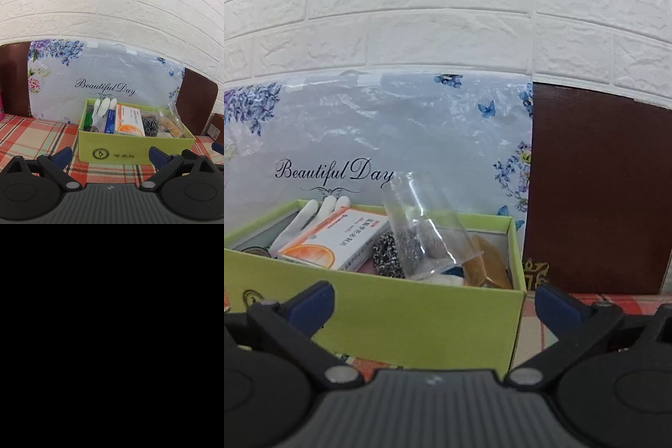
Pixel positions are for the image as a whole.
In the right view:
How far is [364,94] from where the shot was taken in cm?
33.6

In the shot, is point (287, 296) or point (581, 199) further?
point (581, 199)

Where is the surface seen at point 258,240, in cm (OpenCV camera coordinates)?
(-20.9, 2.1, 30.4)

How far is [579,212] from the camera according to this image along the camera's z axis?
34.2 cm

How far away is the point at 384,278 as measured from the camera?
8.32 inches

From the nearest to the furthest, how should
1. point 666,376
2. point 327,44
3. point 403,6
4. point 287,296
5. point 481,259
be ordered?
point 666,376
point 287,296
point 481,259
point 403,6
point 327,44

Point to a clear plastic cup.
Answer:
(425, 230)

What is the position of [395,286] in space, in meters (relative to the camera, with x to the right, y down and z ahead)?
(-0.035, 0.043, 0.211)

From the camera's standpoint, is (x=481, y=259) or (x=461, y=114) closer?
(x=481, y=259)

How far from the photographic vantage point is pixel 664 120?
295 millimetres

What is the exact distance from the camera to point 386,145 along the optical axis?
1.148 feet

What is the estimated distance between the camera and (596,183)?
32.9cm

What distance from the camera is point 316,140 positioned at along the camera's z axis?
359 mm

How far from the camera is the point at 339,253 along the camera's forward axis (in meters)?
0.26

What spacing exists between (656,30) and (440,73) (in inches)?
11.49

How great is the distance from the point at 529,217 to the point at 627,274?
0.15 metres

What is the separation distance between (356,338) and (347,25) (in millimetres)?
367

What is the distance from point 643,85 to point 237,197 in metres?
0.59
